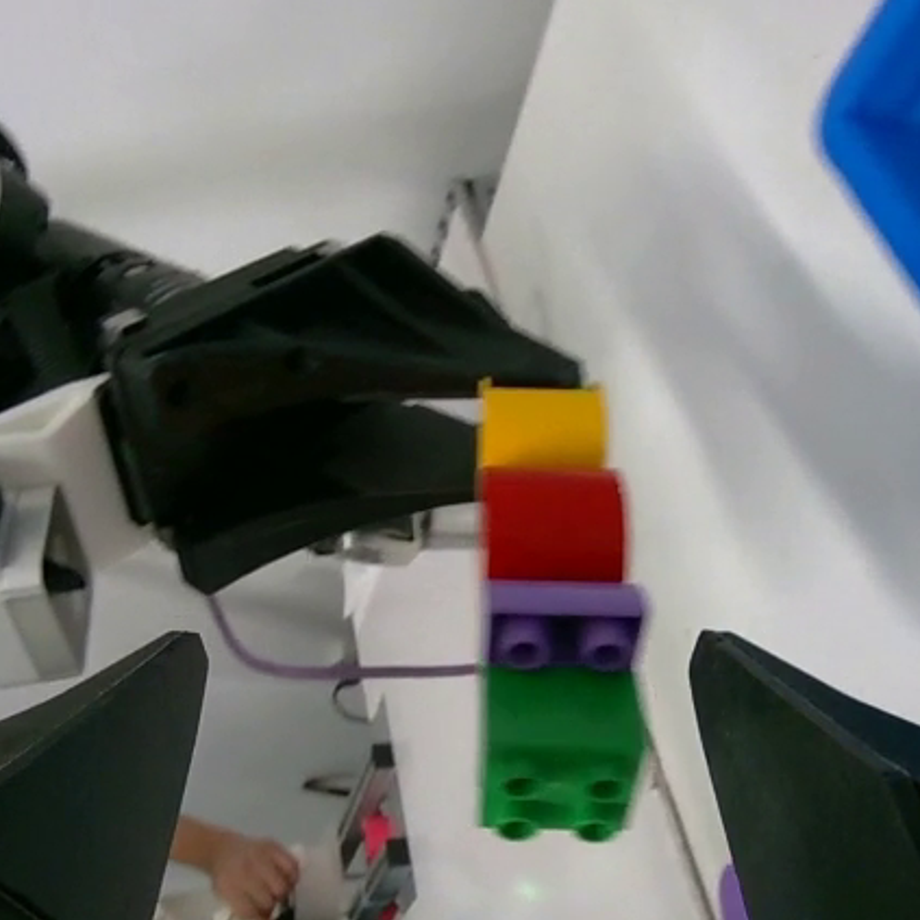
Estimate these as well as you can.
Quick check: the green brick at (562, 729) wider than 2.1 cm?
yes
Quick one: depth of the green brick at (562, 729)? Round it.
17 cm
Using depth, how far is the green brick at (562, 729) from the purple brick at (542, 625)? Round it.
2 cm
What is the true length of the purple brick at (542, 625), not its size in pixels? Round it.
3 cm
